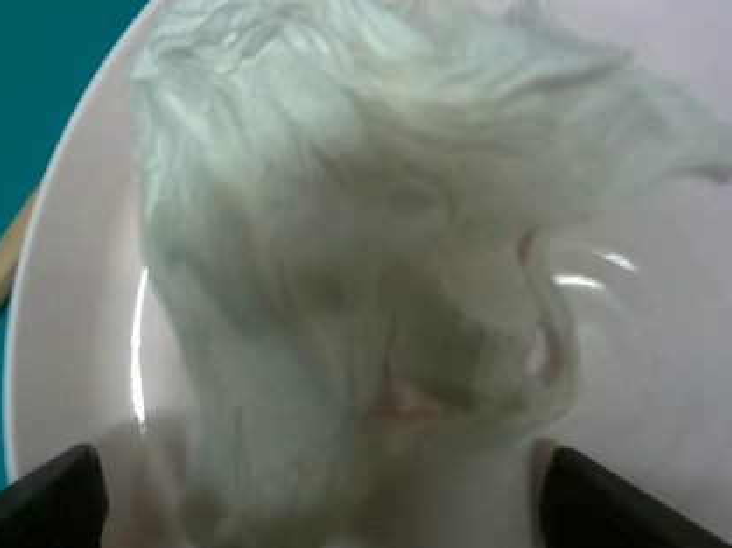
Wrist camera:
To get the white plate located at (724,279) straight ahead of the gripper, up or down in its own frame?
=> up
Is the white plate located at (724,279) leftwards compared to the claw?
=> no
